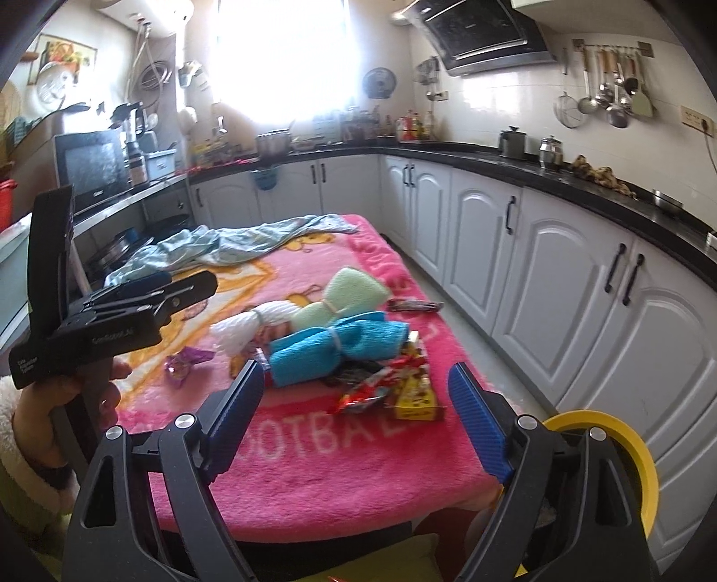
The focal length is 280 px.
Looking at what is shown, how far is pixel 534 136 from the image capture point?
1010mm

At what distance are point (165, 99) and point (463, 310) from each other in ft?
7.802

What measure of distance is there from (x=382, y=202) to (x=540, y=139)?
1141mm

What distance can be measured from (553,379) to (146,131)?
2.295 meters

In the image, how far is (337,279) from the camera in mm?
379

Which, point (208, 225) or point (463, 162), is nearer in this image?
point (463, 162)

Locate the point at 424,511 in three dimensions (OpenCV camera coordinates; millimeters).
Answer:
(60, 192, 181)

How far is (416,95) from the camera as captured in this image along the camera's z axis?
189.1 cm

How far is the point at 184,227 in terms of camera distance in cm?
128.6

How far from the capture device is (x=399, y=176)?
4.878 feet

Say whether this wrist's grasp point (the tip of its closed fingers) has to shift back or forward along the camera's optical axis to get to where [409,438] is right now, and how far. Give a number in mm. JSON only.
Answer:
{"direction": "forward", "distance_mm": 108}

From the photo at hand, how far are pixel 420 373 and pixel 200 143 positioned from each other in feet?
7.537

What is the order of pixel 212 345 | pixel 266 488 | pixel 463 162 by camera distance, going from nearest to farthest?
pixel 266 488
pixel 212 345
pixel 463 162

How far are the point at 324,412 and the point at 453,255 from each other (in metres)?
1.044

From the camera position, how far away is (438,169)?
1.096 m

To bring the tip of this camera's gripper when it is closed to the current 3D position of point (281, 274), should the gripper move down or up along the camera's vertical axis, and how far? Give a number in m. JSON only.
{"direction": "up", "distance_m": 0.076}

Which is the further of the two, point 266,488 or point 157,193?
point 157,193

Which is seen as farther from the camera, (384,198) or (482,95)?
(384,198)

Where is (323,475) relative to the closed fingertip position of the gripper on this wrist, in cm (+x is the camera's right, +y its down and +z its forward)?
(-3.1, 12.8, 8.0)

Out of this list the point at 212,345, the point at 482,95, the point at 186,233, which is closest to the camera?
the point at 212,345

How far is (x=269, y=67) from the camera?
154.4 centimetres

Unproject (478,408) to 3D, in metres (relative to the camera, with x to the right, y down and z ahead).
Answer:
(0.044, 0.041, 0.086)

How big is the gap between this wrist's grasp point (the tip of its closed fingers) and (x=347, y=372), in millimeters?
174

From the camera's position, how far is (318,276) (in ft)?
1.704

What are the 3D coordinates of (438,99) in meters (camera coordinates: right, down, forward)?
(0.637, -1.510, 1.669)

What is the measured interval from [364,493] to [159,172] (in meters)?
1.645

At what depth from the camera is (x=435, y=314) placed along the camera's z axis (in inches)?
15.70
